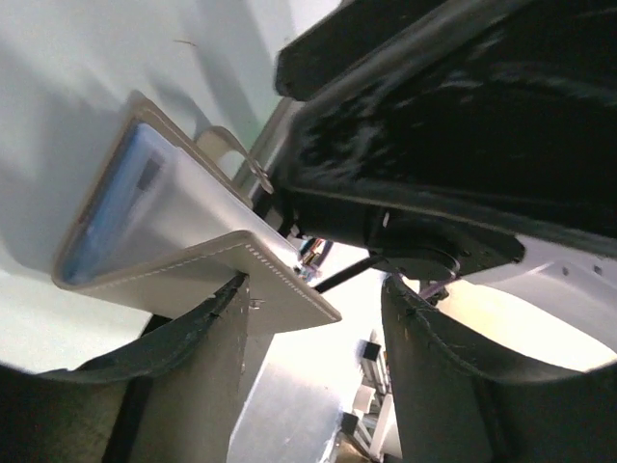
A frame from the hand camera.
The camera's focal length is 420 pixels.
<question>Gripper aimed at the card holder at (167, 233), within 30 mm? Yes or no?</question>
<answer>no</answer>
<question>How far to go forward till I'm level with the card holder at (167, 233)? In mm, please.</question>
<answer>42 mm</answer>
